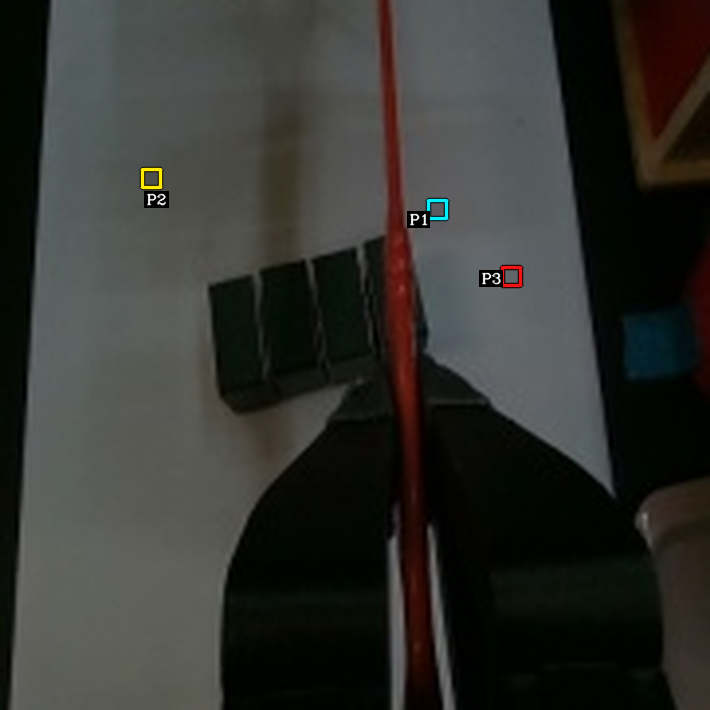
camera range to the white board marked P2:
33 centimeters
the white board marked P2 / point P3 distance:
19 centimeters
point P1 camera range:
31 centimeters
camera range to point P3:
30 centimeters
